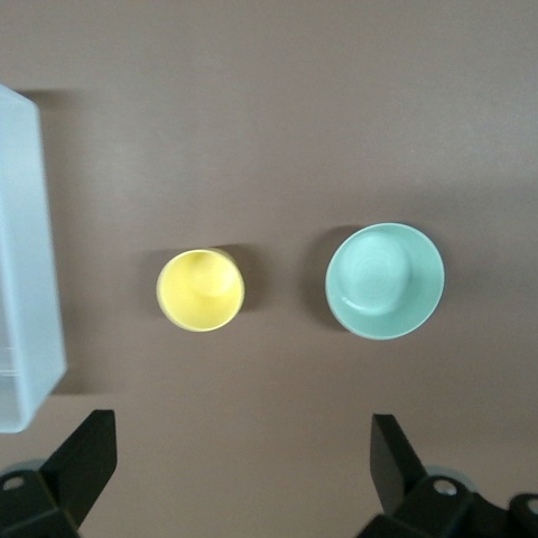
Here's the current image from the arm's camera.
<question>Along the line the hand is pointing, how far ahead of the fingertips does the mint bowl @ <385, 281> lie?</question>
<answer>~32.1 cm</answer>
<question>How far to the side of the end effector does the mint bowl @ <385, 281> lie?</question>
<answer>13.6 cm right</answer>
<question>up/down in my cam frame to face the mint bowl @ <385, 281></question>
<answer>up</answer>
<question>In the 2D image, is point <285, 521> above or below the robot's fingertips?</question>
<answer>below</answer>
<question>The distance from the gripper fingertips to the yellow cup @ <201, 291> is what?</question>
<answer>~31.9 cm</answer>
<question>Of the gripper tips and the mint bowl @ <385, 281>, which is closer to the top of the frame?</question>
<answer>the mint bowl @ <385, 281></answer>
